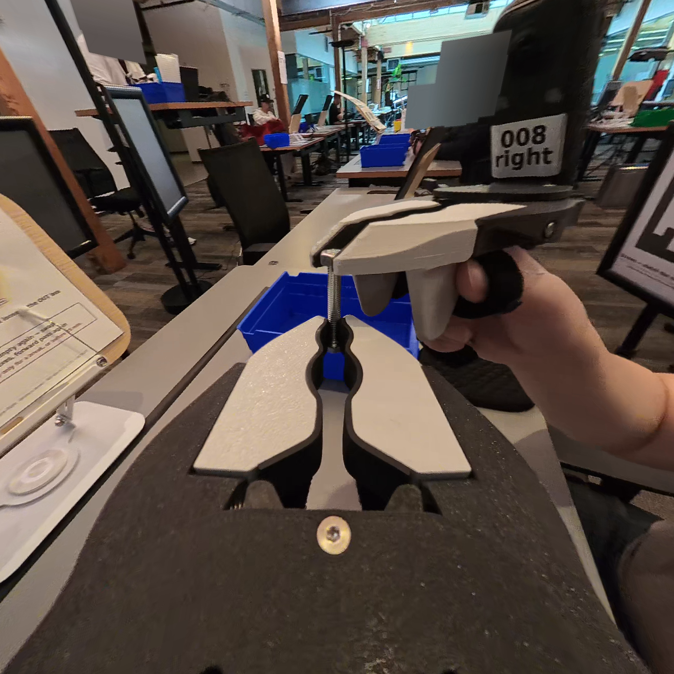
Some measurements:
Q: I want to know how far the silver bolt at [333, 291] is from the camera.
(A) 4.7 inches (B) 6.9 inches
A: (A)
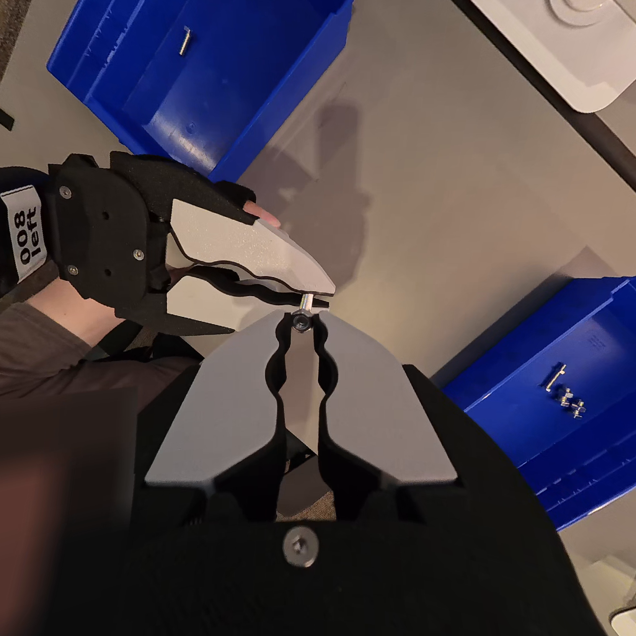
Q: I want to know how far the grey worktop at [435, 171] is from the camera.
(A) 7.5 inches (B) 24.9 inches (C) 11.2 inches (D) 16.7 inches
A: (D)
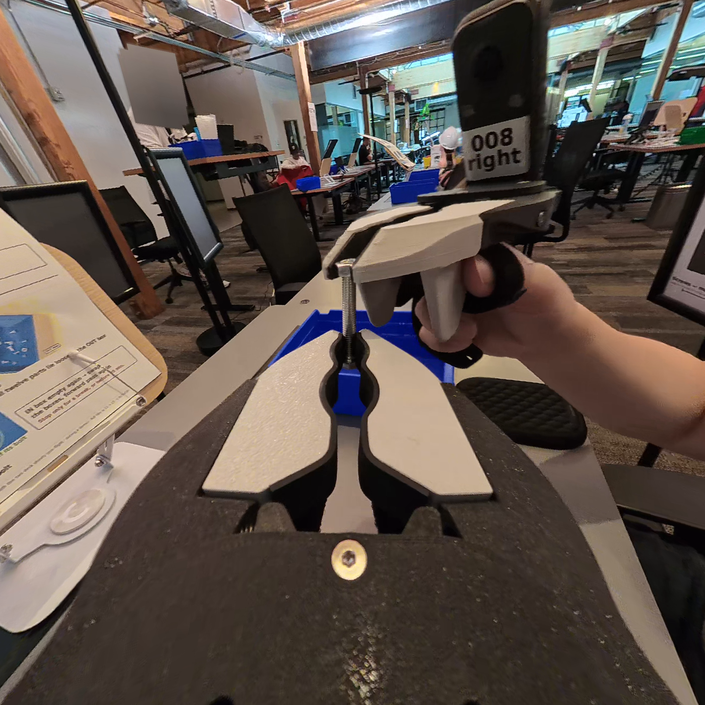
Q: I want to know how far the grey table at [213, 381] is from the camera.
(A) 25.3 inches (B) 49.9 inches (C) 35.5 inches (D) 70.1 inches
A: (A)
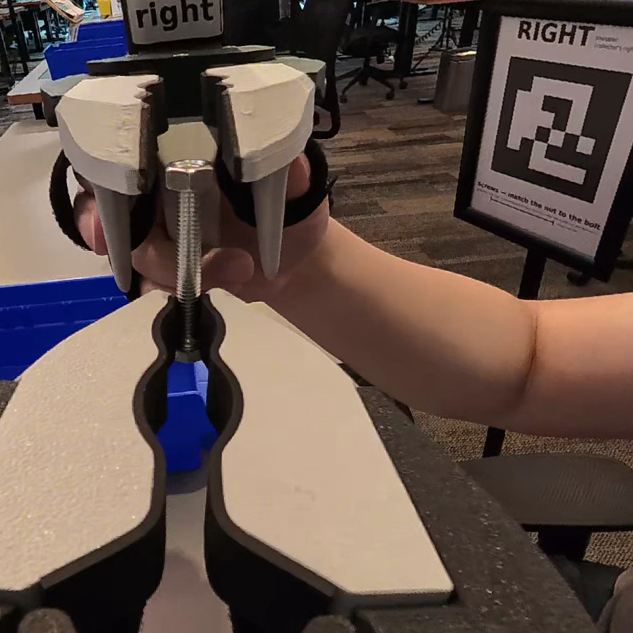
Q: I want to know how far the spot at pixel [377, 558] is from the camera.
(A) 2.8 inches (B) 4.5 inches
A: (A)
